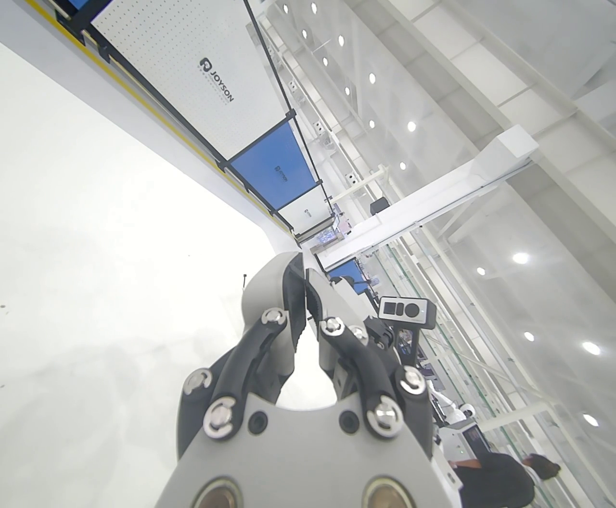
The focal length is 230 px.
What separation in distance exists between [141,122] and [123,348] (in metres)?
1.71

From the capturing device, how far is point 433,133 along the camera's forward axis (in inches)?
137.27

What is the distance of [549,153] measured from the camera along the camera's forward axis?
2.14m

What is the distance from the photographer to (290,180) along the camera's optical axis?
9.634 ft

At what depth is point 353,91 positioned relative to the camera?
4.77m

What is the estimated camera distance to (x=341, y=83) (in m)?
4.91

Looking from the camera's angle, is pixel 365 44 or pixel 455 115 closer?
pixel 455 115

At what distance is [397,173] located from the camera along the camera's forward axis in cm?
486.7

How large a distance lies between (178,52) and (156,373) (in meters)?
1.95

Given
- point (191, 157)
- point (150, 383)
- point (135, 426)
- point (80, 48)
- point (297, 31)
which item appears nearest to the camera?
point (135, 426)

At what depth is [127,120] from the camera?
122.5cm

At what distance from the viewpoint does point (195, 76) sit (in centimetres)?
148.3

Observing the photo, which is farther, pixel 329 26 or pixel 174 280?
pixel 329 26

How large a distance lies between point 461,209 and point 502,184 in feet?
2.75

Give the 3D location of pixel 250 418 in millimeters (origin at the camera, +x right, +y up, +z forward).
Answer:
(-16, -45, 65)

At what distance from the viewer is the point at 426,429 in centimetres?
6.3

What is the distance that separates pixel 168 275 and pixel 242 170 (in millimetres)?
2482

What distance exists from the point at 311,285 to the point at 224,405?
2.69 inches

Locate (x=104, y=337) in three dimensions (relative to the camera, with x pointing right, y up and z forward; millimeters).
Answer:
(-167, -59, 180)

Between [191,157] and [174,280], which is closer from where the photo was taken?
[174,280]

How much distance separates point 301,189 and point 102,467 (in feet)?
10.82

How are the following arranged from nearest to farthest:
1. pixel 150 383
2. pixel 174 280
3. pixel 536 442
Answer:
1. pixel 150 383
2. pixel 174 280
3. pixel 536 442

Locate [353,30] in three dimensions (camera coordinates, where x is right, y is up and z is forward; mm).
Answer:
(871, 4179, 3727)
